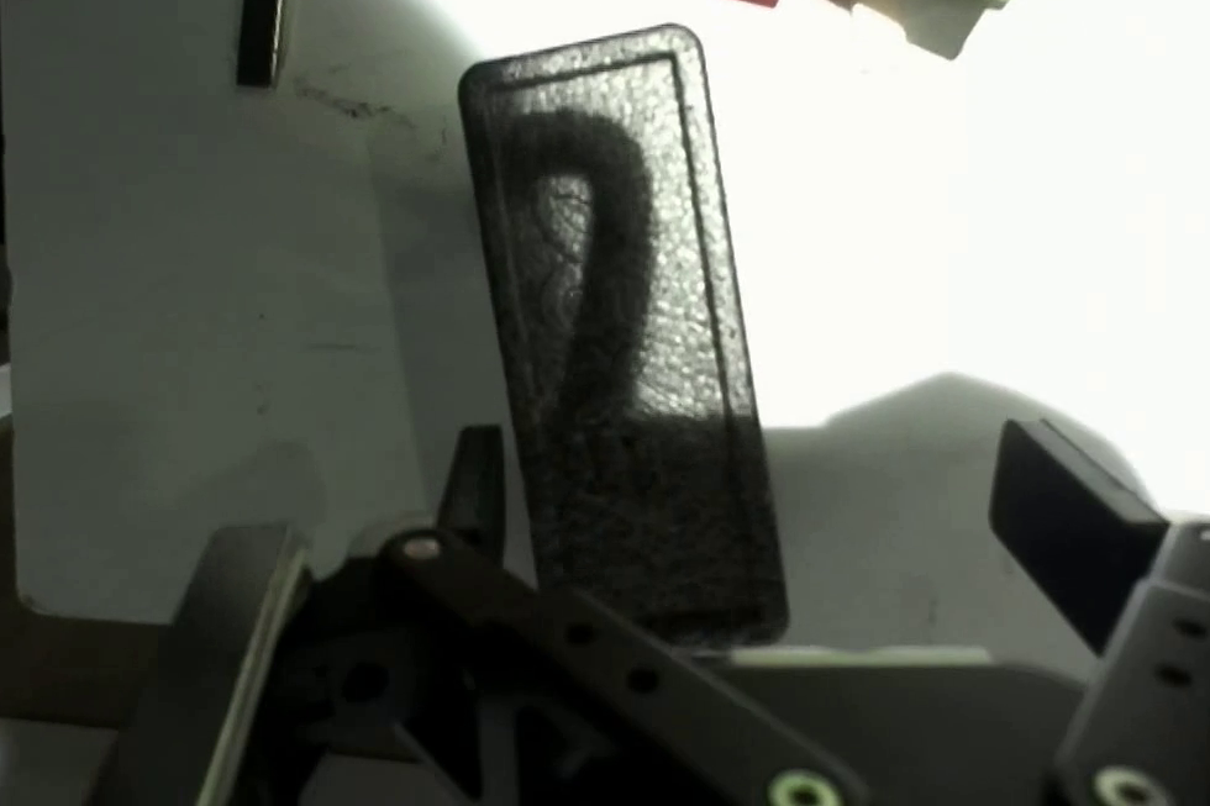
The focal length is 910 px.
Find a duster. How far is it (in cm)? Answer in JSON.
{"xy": [624, 325], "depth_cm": 17.8}
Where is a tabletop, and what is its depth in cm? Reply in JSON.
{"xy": [198, 312], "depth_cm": 22.9}
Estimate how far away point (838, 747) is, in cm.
8.0
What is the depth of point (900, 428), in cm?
20.5
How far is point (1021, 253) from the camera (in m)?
0.200
